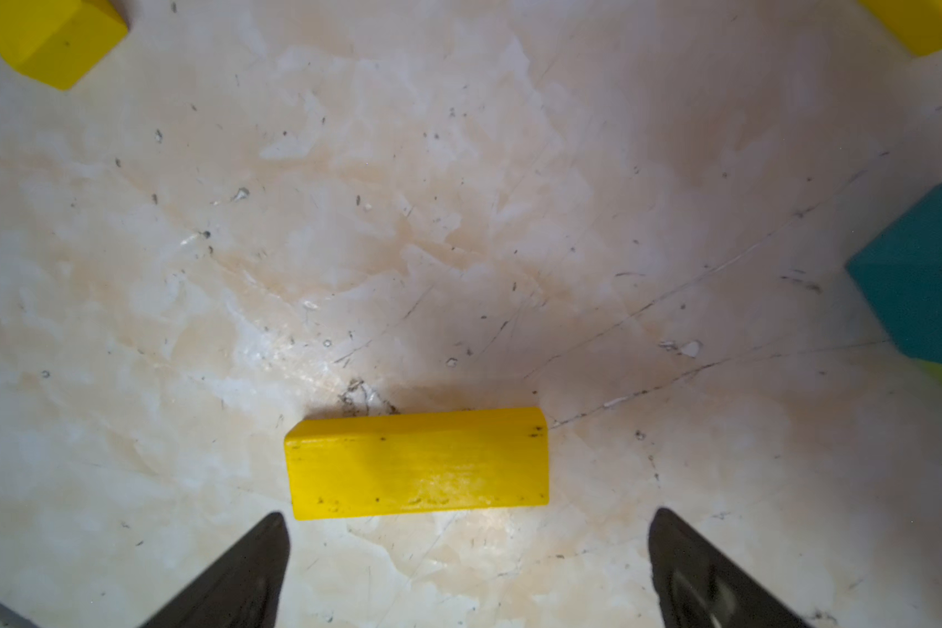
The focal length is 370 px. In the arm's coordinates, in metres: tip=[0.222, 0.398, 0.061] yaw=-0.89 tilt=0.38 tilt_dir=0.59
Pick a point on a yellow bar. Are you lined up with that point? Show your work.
Yellow bar: pixel (400, 464)
Spot straight below the gripper: (462, 474)
Error right in the image ≈ -0.022 m
Error up in the image ≈ 0.003 m
Image right, in the arm's axes = (cos(yaw), sin(yaw)) = (cos(-0.89), sin(-0.89)) = (0.629, -0.777)
Image up, in the arm's axes = (-sin(yaw), cos(yaw)) = (0.777, 0.629)
Move = error right × image right + error up × image up = -0.022 × (0.629, -0.777) + 0.003 × (0.777, 0.629) = (-0.012, 0.019) m
Goal = tip + move = (0.222, 0.398) + (-0.012, 0.019) = (0.210, 0.417) m
Distance to move = √((-0.012)² + 0.019²) = 0.022 m
Lined up (within 0.02 m)? 0.022 ≥ 0.02, so no
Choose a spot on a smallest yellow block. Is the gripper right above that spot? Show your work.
Smallest yellow block: pixel (50, 37)
Spot straight below the gripper: (462, 474)
Error right in the image ≈ -0.120 m
Error up in the image ≈ 0.127 m
Image right, in the arm's axes = (cos(yaw), sin(yaw)) = (cos(-0.89), sin(-0.89)) = (0.629, -0.777)
Image up, in the arm's axes = (-sin(yaw), cos(yaw)) = (0.777, 0.629)
Move = error right × image right + error up × image up = -0.120 × (0.629, -0.777) + 0.127 × (0.777, 0.629) = (0.023, 0.173) m
Goal = tip + move = (0.222, 0.398) + (0.023, 0.173) = (0.245, 0.571) m
Distance to move = √(0.023² + 0.173²) = 0.175 m
Lined up (within 0.02 m)? 0.175 ≥ 0.02, so no
